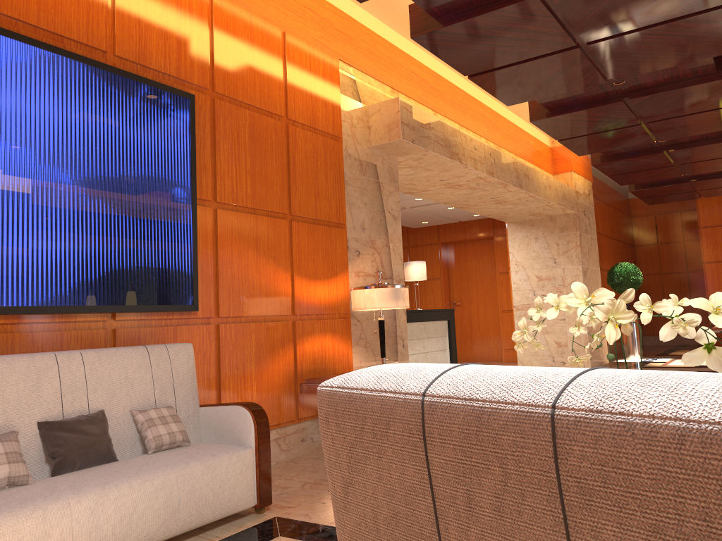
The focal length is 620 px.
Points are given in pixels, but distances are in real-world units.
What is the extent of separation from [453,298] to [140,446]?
11378 millimetres

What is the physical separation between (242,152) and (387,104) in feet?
6.66

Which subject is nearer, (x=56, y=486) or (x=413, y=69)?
(x=56, y=486)

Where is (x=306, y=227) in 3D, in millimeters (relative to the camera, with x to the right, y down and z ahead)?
(-450, -146, 5146)

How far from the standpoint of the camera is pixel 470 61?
561 centimetres

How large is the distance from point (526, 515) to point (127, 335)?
350 centimetres

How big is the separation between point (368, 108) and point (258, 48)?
163 cm

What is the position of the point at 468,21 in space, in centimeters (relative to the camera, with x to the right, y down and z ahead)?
(83, -174, 485)

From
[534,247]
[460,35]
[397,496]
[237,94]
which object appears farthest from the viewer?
[534,247]

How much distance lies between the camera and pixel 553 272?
11.3 meters

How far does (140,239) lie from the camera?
3.73m

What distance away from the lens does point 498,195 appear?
909 centimetres

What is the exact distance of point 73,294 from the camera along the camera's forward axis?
11.0 ft

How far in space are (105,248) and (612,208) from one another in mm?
13871

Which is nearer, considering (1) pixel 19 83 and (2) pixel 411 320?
(1) pixel 19 83

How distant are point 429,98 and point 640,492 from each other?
7.25 m

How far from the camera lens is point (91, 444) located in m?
2.91

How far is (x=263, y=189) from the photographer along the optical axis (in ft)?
15.6

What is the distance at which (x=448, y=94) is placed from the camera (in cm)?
786

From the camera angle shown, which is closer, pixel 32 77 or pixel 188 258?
pixel 32 77

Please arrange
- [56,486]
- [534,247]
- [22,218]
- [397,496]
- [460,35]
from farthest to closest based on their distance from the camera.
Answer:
[534,247], [460,35], [22,218], [56,486], [397,496]

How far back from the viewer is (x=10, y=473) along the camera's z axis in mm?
2548

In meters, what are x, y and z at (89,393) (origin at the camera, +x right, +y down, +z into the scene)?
(-1.34, 0.73, 3.09)
